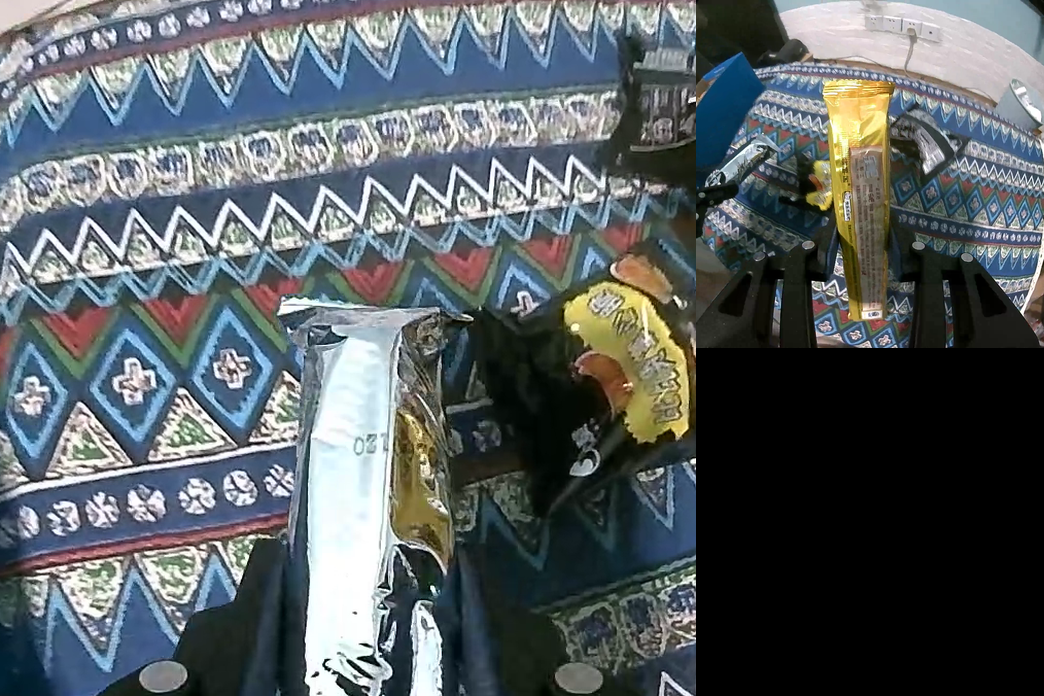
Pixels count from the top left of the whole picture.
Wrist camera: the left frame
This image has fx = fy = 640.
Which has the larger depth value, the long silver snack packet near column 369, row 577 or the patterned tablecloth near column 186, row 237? the patterned tablecloth
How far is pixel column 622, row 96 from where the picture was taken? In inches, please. 10.4 in
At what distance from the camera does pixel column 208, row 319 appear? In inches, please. 8.6 in
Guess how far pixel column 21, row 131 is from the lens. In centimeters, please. 23.5 cm
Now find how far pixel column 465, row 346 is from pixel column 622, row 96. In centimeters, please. 15.5 cm
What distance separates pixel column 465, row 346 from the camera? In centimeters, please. 22.4 cm
